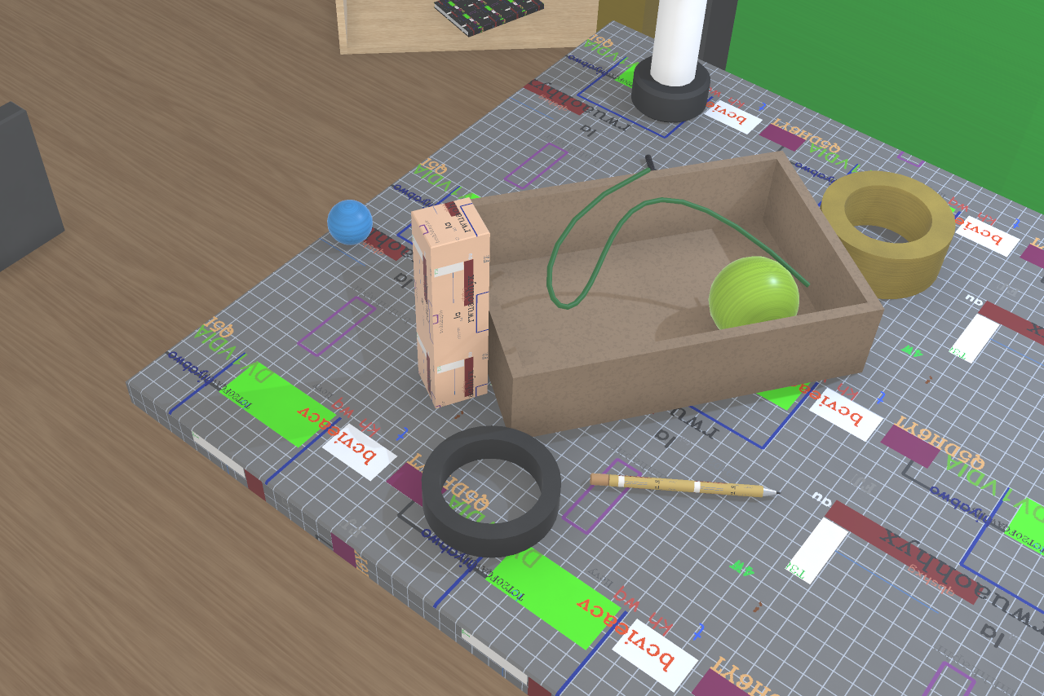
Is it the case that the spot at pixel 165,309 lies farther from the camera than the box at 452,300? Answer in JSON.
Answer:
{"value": true}
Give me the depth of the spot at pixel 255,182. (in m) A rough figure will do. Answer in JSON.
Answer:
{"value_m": 2.5}
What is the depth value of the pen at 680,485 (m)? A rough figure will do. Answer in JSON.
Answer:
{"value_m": 0.9}
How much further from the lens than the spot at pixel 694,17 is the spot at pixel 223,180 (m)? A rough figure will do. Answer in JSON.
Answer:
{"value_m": 1.3}
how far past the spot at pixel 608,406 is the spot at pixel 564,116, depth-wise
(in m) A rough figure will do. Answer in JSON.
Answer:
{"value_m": 0.3}
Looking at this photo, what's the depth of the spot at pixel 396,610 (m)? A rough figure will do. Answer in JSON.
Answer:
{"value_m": 1.9}
